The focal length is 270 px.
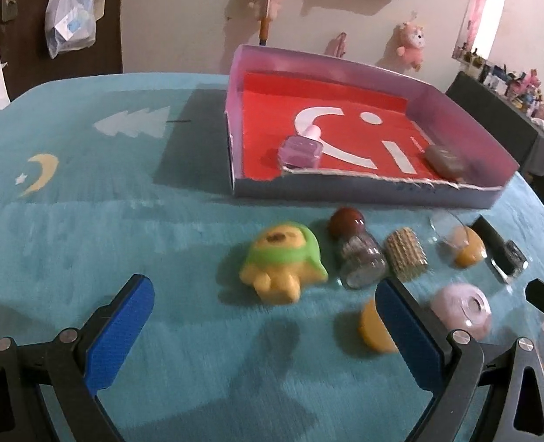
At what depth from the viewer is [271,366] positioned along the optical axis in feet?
0.411

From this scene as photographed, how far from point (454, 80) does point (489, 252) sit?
1530 mm

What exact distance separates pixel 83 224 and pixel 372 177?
0.685ft

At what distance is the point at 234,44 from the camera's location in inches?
41.39

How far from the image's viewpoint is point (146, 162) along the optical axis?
0.702 feet

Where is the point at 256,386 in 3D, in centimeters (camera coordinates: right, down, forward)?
(-0.7, 8.3, 11.7)

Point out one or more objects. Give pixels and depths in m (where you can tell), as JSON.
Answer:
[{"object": "yellow-green toy", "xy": [281, 260], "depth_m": 0.133}, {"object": "pink round case", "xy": [461, 306], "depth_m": 0.134}, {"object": "brown lid", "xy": [346, 222], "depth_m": 0.171}, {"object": "grey case", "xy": [445, 160], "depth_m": 0.263}, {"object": "black plug adapter", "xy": [499, 249]}, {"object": "gold mesh roll", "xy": [406, 256]}]

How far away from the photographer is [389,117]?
1.161 ft

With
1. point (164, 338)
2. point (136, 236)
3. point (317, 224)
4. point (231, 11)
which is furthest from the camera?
point (231, 11)

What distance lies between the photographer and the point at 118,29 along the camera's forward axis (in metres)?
0.868

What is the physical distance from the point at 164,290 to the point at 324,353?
0.316 feet

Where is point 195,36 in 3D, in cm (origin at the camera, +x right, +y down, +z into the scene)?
(-34.9, -84.5, 99.8)

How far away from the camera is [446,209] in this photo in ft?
0.770

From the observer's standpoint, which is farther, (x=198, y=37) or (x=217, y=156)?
(x=198, y=37)

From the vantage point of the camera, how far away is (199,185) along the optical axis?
205mm

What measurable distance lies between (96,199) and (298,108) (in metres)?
0.257

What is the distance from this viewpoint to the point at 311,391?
4.65 inches
